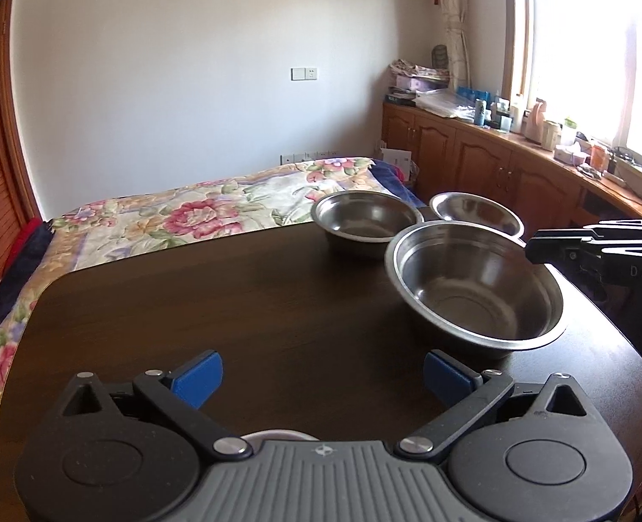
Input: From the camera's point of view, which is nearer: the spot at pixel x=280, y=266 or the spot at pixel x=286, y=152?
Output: The spot at pixel x=280, y=266
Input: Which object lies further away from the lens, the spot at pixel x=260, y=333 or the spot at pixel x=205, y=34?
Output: The spot at pixel x=205, y=34
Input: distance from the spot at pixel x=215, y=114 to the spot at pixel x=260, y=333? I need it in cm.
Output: 191 centimetres
